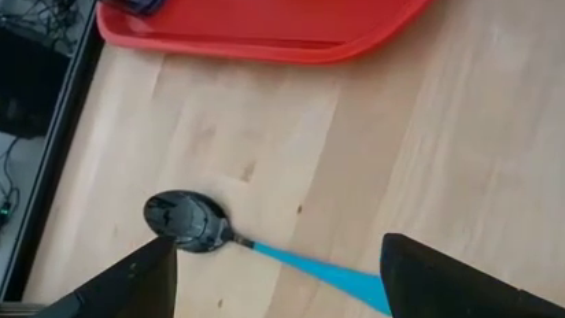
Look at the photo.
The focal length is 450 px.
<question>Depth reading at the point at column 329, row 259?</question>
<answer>25.1 centimeters or so.</answer>
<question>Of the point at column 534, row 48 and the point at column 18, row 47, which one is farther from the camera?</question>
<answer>The point at column 18, row 47 is the more distant one.</answer>
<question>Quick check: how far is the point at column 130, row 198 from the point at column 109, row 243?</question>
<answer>It comes to 4.6 centimeters.</answer>
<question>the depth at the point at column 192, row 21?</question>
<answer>37.6 centimeters or so.</answer>
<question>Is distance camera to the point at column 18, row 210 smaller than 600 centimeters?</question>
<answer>Yep.</answer>
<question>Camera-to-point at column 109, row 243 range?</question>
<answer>It's 37.1 centimeters away.</answer>
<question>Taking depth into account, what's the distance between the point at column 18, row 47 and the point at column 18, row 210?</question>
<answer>Best guess: 93.1 centimeters.</answer>
